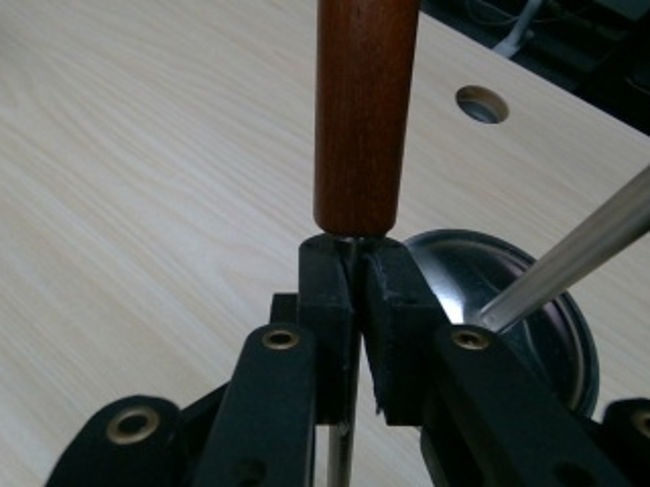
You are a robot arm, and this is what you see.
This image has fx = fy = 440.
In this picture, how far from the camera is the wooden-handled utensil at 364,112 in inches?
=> 3.2 in
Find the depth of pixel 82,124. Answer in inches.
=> 12.2 in
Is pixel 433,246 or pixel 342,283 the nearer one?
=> pixel 342,283
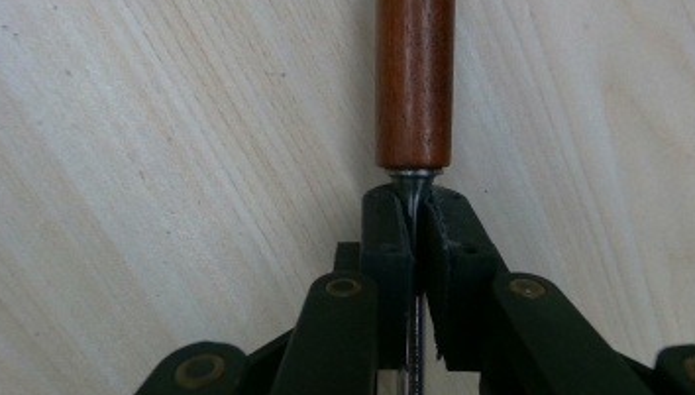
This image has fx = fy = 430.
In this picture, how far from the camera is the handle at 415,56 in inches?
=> 3.1 in
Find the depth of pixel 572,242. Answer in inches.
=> 4.6 in
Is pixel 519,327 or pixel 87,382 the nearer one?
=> pixel 519,327
